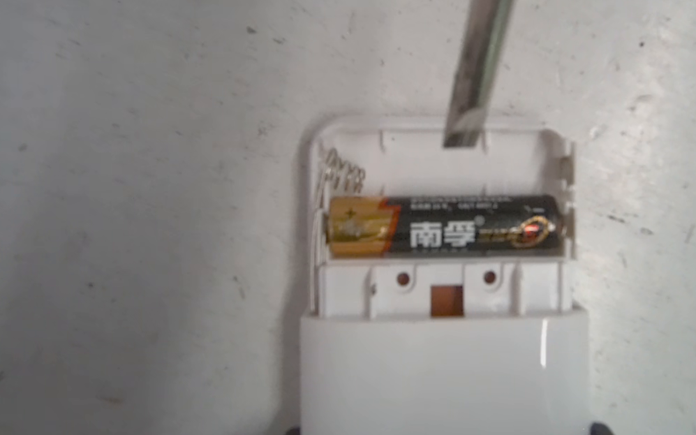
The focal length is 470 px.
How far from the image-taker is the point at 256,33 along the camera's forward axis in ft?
0.335

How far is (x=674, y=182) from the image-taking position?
92 mm

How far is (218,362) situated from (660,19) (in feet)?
0.386

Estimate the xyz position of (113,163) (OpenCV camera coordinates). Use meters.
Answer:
(-0.047, -0.011, 0.107)

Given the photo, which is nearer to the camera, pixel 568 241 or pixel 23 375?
pixel 568 241

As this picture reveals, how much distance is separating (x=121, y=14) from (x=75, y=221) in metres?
0.041

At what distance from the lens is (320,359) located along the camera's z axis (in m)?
0.087

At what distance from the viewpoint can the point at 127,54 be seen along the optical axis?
106 millimetres

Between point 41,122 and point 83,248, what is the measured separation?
26mm

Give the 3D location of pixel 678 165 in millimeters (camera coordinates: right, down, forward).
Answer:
(72, -11, 91)

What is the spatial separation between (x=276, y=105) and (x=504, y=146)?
48 mm

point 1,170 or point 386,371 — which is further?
point 1,170

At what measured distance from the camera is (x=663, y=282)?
0.093 meters

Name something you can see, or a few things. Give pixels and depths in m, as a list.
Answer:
- seated battery [440,230]: 0.087 m

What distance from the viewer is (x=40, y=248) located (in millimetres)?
109

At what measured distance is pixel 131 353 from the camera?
108mm

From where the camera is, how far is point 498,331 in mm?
82
